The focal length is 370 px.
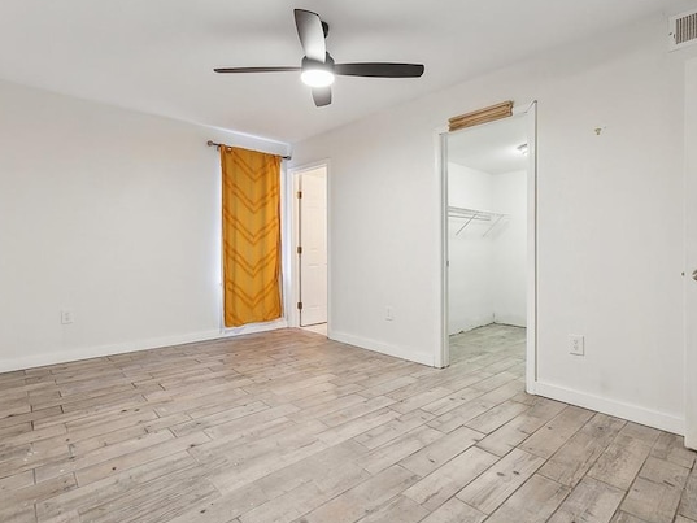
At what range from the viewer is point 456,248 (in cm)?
519

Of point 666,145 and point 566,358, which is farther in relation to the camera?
point 566,358

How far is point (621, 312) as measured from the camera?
2.50 m

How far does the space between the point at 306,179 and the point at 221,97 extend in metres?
1.96

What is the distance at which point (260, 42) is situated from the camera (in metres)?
2.52

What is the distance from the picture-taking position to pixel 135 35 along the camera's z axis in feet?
7.81

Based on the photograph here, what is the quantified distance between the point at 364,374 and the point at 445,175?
6.42ft

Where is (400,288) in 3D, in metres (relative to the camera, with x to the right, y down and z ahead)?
(0.52, 0.28, 3.80)

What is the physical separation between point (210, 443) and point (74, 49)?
2.87 metres

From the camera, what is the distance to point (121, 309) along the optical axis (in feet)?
12.3

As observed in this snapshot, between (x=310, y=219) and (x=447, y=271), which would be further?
(x=310, y=219)

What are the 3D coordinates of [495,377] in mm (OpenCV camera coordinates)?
(1248, 989, 3257)

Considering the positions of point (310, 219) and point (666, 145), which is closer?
point (666, 145)

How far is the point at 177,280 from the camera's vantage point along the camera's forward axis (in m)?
4.16

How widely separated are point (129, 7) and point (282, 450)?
107 inches

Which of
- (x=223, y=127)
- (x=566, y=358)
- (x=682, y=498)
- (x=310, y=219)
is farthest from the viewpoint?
(x=310, y=219)

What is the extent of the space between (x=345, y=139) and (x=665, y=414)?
3.61 meters

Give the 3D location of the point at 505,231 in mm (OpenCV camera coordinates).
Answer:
(2380, -457, 5781)

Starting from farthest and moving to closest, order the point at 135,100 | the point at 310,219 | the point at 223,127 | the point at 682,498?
1. the point at 310,219
2. the point at 223,127
3. the point at 135,100
4. the point at 682,498

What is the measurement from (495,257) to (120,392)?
17.0ft

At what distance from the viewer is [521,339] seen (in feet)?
15.3

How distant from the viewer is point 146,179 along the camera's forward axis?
3913mm

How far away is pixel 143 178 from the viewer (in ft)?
12.8
